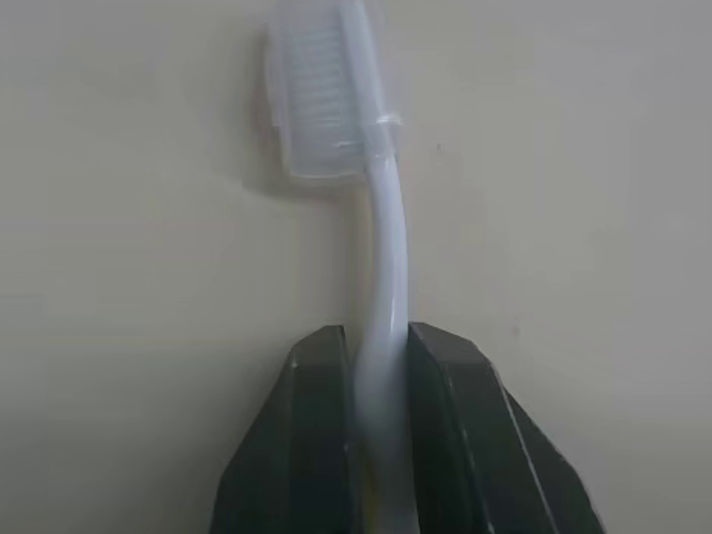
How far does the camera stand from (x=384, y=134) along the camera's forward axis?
10.1cm

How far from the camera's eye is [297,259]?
0.339 ft

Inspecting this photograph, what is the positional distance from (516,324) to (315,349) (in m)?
0.042

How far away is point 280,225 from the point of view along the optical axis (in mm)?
104

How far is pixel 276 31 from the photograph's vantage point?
0.108 meters

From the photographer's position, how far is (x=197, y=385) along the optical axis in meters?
0.093

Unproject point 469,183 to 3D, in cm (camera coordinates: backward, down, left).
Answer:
(-11.2, -1.5, -2.1)

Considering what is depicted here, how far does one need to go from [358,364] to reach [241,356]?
0.020 m

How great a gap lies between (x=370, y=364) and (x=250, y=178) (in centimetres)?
4.0

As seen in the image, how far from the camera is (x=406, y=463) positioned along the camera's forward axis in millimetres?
84

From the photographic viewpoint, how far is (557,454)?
6.5 cm

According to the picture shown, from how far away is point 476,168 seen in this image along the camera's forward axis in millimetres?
113

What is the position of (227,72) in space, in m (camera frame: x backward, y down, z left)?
(-0.110, -0.035, 0.023)

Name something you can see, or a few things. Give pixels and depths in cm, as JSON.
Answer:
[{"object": "toothbrush", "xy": [379, 308], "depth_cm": 9.4}]

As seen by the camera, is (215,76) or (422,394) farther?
(215,76)
